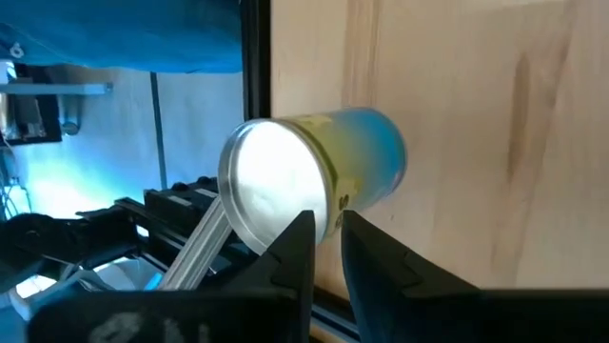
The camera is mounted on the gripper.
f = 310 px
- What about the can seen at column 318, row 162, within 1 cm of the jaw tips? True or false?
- false
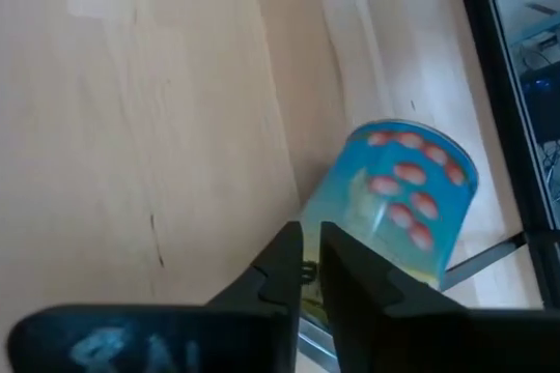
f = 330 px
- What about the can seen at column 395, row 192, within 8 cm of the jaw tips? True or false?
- true
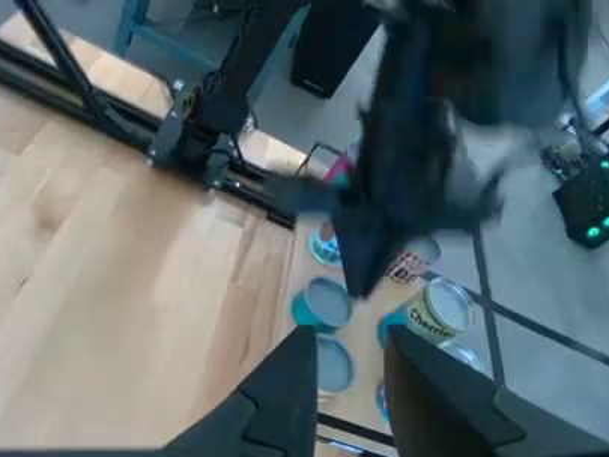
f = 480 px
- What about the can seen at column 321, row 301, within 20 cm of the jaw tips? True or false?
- false
